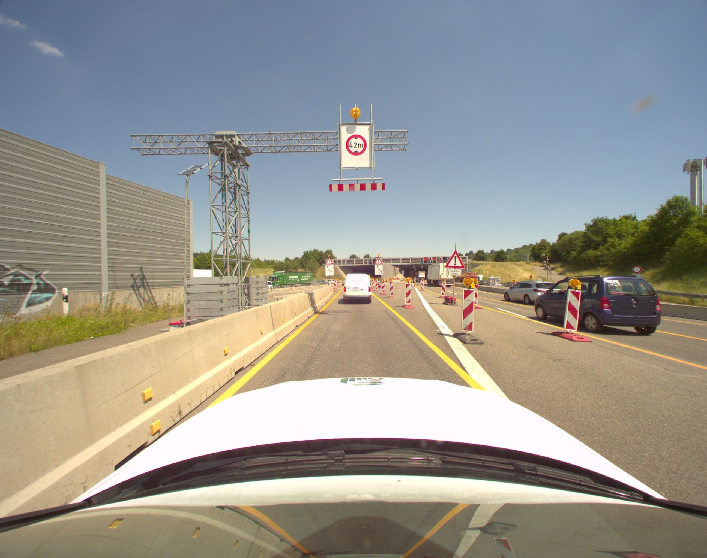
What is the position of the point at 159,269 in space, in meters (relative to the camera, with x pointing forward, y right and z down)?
(12.64, -9.53, -0.38)

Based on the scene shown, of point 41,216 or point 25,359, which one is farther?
point 41,216

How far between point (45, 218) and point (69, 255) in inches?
53.0

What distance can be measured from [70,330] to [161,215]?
24.8ft

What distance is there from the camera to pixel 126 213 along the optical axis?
1128 centimetres

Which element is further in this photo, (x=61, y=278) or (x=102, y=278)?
(x=102, y=278)

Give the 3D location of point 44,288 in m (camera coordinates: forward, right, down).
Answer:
(8.87, -10.53, 0.38)

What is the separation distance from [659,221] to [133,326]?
60.9 metres

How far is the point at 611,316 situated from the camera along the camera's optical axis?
7.30 meters

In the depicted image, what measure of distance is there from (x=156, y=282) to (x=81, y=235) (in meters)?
3.31

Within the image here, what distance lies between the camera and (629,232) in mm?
53748

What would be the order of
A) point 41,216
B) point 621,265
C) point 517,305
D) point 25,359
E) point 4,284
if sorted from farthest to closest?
point 621,265, point 517,305, point 41,216, point 4,284, point 25,359

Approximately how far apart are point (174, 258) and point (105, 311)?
430 centimetres

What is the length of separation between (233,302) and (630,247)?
6478 centimetres

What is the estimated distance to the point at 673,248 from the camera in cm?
3552

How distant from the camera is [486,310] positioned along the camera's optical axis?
1270cm

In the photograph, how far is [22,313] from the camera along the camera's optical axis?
8.36 meters

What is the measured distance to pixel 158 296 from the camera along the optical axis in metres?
12.6

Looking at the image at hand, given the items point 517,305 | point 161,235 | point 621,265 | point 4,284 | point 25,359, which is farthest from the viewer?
point 621,265

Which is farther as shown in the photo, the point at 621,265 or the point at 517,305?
the point at 621,265

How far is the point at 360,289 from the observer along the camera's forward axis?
1544cm

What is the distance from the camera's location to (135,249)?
11.6 metres

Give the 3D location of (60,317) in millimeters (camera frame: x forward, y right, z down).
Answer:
(8434, -9481, 1263)
